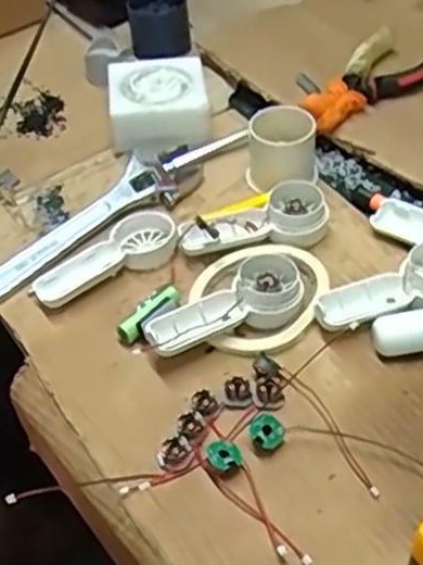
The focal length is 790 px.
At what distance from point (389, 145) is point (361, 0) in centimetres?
22.4

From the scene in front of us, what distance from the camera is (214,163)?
2.154ft

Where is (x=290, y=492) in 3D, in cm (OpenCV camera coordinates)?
(4.5, 12.1, 45.2)

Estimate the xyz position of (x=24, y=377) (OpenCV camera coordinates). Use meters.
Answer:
(-0.122, 0.062, 0.519)

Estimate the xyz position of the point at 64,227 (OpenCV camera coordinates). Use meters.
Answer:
(-0.112, -0.041, 0.612)

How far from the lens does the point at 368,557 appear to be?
16.51 inches

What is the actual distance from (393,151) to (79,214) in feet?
0.850

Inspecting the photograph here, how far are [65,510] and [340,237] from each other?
78.2 cm

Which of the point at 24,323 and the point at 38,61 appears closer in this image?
the point at 24,323

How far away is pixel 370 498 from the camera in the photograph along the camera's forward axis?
17.47 inches

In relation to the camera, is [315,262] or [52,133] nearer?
[315,262]

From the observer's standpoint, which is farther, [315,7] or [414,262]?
[315,7]

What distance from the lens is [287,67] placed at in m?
0.729

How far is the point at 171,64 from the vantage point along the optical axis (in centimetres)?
69.4

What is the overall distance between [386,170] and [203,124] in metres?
0.157

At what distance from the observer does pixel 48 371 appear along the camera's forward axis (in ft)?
1.714

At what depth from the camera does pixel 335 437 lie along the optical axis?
0.469 m

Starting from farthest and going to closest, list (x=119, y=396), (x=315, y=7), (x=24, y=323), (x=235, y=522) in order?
(x=315, y=7) → (x=24, y=323) → (x=119, y=396) → (x=235, y=522)

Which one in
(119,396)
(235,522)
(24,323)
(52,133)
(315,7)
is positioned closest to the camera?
(235,522)

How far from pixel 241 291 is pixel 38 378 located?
145 mm

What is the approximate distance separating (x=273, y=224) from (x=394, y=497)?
8.92 inches

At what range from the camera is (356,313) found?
20.91 inches

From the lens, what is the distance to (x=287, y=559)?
1.375 feet
